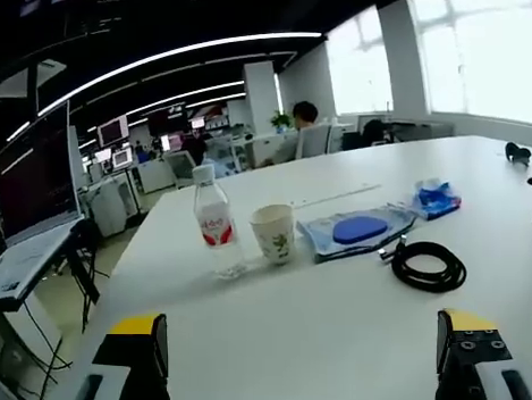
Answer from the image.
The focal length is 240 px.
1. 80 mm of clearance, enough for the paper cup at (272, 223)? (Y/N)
Y
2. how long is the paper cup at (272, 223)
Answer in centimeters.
9.5 cm
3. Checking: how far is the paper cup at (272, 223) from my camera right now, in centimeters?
34.9 cm
